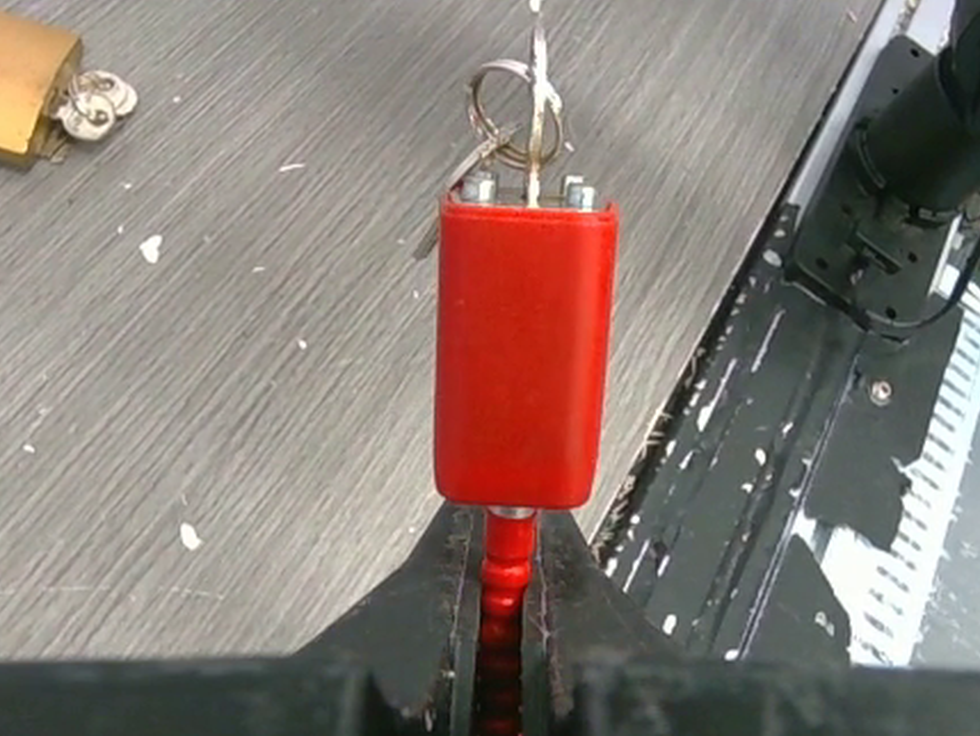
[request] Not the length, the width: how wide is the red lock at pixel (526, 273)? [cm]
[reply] 1.7 centimetres or so.
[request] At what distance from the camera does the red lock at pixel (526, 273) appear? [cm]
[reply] Close to 8.6 centimetres.
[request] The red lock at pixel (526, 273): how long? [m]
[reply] Best guess, 0.030 metres.
